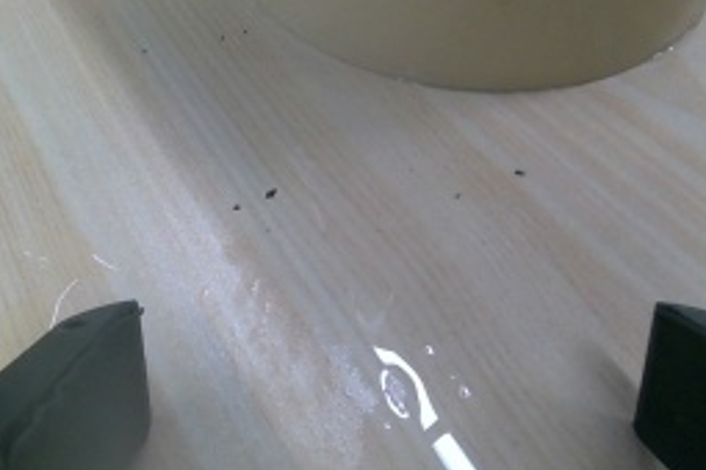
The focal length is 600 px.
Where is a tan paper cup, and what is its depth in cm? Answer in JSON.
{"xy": [463, 29], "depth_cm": 12.4}
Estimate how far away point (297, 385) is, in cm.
10.4
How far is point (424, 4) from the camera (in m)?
0.121
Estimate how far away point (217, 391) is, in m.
0.104
